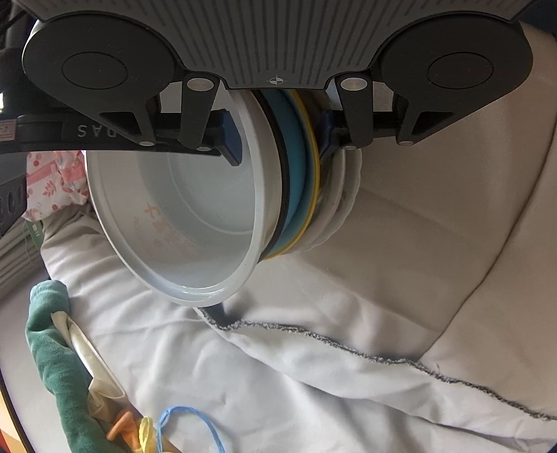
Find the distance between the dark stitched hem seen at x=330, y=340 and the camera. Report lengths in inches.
13.1 inches
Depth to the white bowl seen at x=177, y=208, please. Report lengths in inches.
7.0 inches
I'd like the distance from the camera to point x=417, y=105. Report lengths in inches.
2.5 inches
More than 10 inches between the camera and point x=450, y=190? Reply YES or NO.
NO
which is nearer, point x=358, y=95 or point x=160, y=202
point x=358, y=95
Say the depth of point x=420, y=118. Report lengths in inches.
3.0 inches
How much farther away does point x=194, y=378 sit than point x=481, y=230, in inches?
9.2 inches
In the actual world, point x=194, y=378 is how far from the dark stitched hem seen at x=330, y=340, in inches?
10.7 inches
